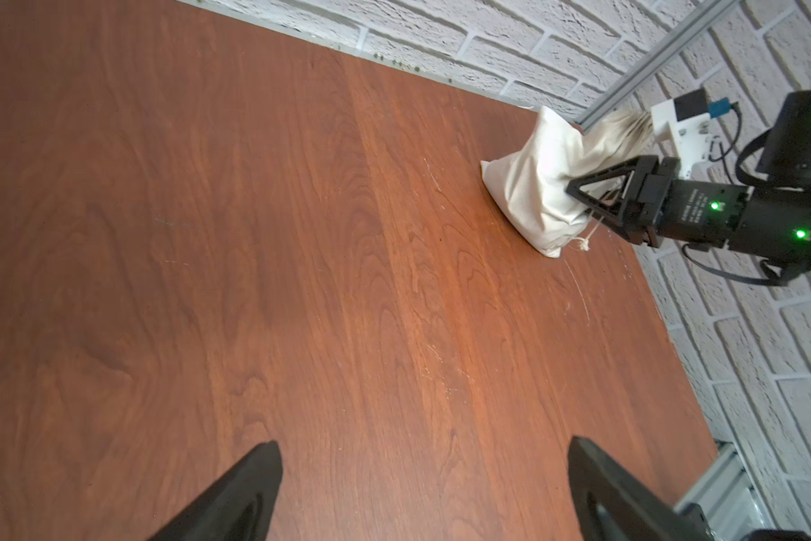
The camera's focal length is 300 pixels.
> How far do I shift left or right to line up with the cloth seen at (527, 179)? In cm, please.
Right by 13.7 cm.
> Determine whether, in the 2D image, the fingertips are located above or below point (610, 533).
Above.
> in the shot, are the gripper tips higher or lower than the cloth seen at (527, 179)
Lower.
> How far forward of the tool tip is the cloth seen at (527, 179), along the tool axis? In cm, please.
About 35.9 cm.
